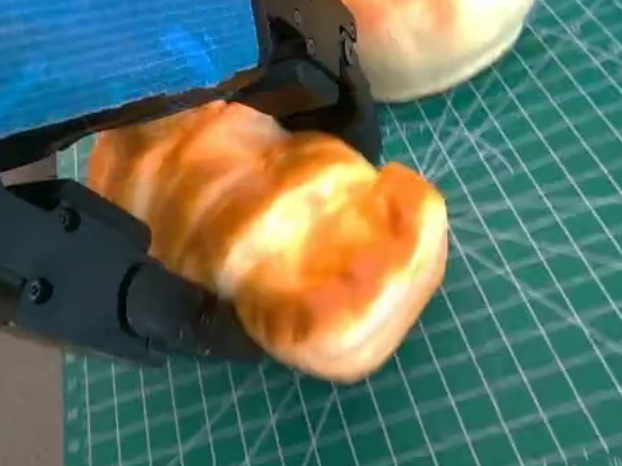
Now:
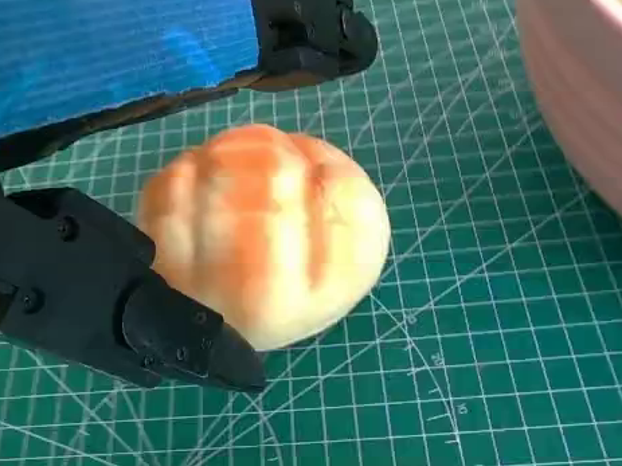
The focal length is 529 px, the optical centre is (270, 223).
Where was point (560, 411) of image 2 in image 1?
out of view
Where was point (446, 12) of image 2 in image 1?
out of view
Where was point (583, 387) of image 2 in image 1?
out of view
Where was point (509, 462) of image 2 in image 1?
out of view
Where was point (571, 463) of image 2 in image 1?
out of view
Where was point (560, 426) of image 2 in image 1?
out of view
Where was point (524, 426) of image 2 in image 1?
out of view
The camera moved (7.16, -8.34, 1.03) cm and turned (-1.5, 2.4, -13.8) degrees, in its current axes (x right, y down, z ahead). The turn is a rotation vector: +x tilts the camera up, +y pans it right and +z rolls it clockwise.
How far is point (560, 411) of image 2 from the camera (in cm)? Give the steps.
In image 1: out of view, so can't triangulate
Depth ≈ 15.5 cm
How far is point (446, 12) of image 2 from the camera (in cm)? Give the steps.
In image 1: out of view, so can't triangulate
Depth ≈ 23.7 cm
